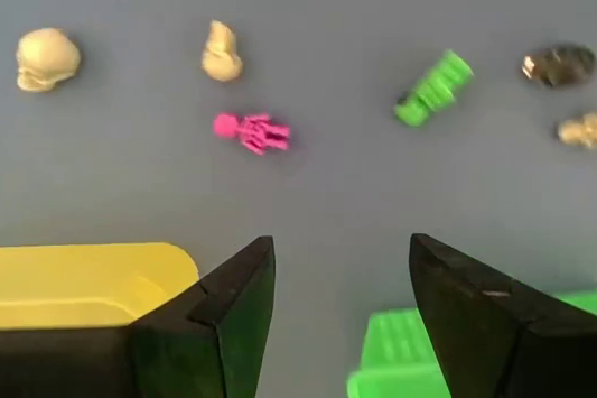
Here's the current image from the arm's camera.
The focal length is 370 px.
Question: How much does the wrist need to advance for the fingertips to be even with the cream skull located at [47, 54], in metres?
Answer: 0.074 m

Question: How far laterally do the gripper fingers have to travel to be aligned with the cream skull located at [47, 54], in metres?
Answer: 0.124 m left

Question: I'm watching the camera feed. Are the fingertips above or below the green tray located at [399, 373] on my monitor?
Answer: above

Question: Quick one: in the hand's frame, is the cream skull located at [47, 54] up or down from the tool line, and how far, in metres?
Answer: 0.058 m up

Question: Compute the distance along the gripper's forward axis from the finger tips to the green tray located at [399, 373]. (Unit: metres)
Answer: 0.014 m

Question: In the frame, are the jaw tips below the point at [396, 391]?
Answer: no

